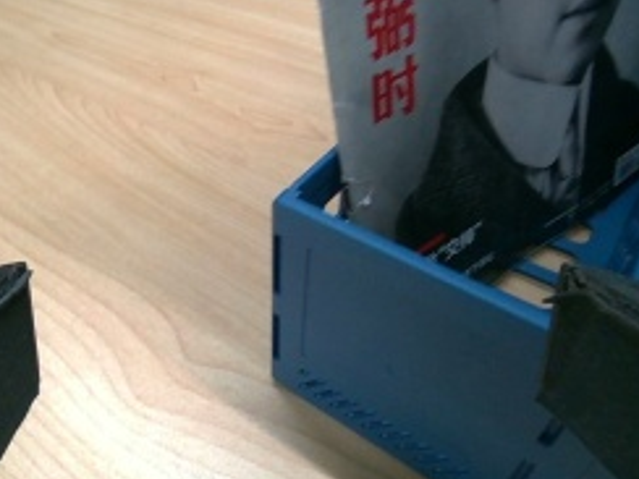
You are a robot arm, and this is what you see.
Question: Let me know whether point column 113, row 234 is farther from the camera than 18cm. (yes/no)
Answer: Yes.

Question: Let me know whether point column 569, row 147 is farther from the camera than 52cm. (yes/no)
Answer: No.

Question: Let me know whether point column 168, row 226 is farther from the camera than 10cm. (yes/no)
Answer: Yes.

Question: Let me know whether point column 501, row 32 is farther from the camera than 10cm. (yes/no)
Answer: Yes.

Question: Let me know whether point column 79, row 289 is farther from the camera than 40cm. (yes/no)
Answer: No.

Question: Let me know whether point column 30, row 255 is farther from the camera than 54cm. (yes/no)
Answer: No.

